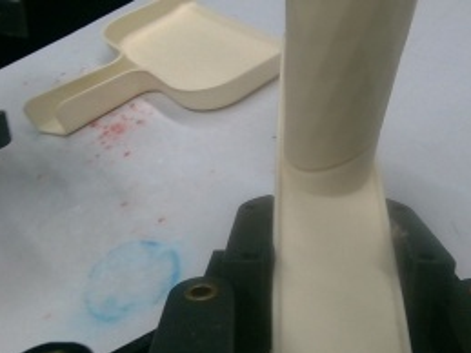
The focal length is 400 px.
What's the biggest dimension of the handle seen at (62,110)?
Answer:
86 millimetres.
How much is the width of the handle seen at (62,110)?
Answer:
31 millimetres.
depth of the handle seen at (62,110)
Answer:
266 millimetres.
